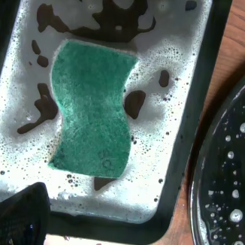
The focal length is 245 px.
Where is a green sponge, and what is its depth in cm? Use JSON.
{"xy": [92, 109], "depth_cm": 21.7}
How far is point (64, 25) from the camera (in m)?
0.22
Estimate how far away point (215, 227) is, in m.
0.28
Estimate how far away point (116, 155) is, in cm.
22.4
